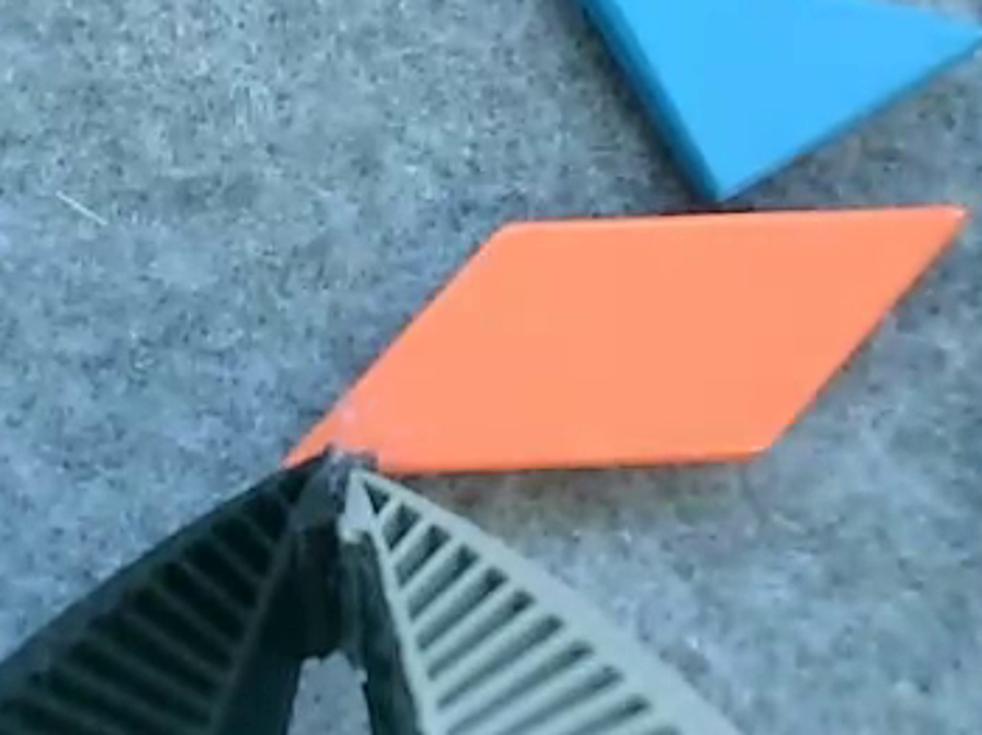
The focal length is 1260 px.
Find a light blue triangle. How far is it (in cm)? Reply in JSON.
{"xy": [756, 51], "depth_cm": 13.0}
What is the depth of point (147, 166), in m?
0.138
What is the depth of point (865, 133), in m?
0.139
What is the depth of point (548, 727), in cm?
8.8
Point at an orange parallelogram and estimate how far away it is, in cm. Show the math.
Position in the image: (643, 340)
Edges: (622, 216), (631, 463)
Size in the image = sqrt((631 - 622)**2 + (463 - 216)**2) = 247 px
Actual size ~ 2.5 cm
Distance from the camera = focal length * actual size / size in the image = 1260 * 2.5 / 247 = 12.8 cm
